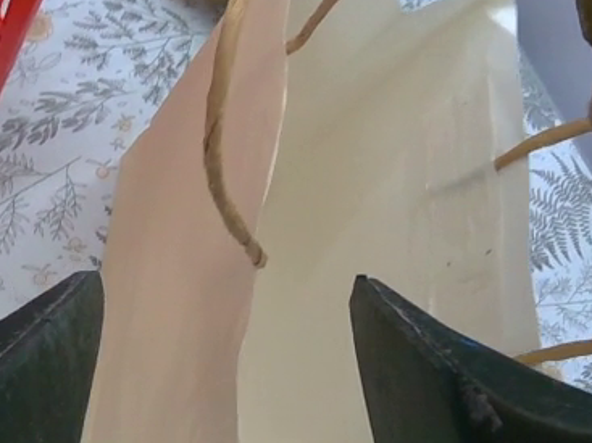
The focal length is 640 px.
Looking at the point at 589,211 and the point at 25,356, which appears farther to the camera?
the point at 589,211

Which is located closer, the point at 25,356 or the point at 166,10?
the point at 25,356

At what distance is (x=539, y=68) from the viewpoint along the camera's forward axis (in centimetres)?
72.0

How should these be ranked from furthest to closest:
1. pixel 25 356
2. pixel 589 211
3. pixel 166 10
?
pixel 589 211, pixel 166 10, pixel 25 356

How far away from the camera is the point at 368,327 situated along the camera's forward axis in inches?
5.32

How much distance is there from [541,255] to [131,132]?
398mm

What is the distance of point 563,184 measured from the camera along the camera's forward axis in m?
0.662

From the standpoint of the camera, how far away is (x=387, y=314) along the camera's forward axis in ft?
0.393

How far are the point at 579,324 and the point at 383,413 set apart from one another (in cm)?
55.7

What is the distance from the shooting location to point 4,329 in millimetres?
101

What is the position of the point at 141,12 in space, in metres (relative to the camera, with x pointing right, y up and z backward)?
(-0.123, 0.167, -0.492)

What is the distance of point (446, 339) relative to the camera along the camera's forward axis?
0.346 feet

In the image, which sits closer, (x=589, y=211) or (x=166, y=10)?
(x=166, y=10)

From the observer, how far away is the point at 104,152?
1.466 feet

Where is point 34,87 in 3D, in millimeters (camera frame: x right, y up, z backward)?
(-187, 96, -436)

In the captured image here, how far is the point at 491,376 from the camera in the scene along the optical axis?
9.0 centimetres

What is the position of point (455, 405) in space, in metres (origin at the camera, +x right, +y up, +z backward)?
(0.021, -0.024, -0.085)

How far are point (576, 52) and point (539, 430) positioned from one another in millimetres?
707

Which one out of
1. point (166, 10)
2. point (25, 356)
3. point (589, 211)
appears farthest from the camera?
point (589, 211)

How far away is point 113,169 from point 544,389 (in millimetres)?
401

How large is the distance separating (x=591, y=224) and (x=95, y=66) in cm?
50.4

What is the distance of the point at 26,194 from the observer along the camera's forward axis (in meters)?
0.414

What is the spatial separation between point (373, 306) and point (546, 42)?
0.659 metres
